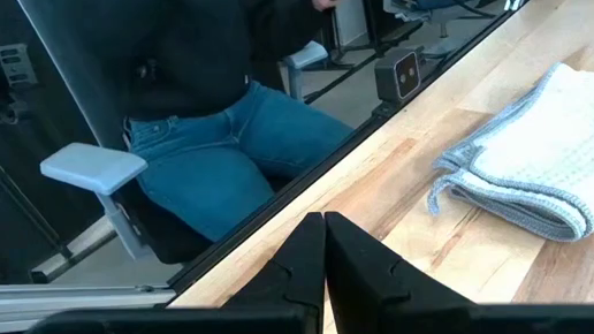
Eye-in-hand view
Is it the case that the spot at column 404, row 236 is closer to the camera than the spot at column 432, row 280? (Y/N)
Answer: N
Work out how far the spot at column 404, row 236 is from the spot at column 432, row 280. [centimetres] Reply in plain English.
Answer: Around 20.6 cm, point to point.
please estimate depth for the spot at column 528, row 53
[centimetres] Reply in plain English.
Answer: 44.6 cm.
